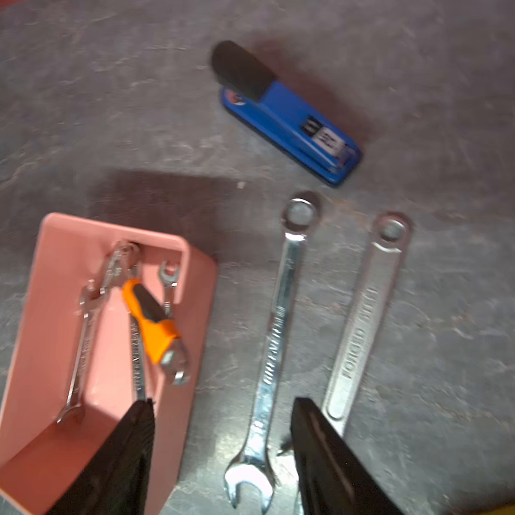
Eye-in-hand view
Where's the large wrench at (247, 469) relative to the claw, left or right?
Right.
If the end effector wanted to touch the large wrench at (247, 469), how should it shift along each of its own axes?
Right: 2.5 centimetres; down: 18.4 centimetres; forward: 8.5 centimetres.
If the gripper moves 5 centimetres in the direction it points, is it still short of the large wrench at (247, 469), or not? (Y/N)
Y
